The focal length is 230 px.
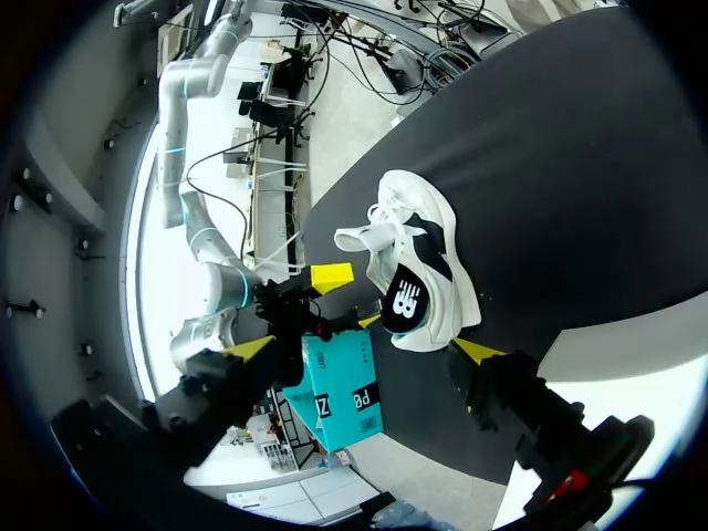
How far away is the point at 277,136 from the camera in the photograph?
306.2 centimetres

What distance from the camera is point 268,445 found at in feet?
7.740

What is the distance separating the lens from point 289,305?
259 mm

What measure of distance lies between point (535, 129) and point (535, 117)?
0.062ft

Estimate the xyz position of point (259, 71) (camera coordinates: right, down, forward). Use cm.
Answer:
(-207.7, -392.2, 330.5)

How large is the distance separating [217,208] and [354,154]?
2.250 metres

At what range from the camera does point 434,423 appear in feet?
1.146

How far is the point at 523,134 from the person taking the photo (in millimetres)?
212

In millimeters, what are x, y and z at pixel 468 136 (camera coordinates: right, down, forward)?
(164, -185, 287)

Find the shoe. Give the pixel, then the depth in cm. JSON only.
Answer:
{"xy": [426, 271], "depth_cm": 26.8}

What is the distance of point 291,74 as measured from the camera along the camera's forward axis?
128.08 inches

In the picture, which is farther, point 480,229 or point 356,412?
point 356,412

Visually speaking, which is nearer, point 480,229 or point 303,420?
point 480,229

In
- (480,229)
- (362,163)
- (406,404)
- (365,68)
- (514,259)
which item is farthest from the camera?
(365,68)

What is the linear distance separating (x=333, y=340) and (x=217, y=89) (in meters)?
0.700

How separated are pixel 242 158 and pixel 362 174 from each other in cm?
321.8

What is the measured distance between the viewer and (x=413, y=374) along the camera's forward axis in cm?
40.5

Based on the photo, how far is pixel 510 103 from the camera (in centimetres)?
21.6
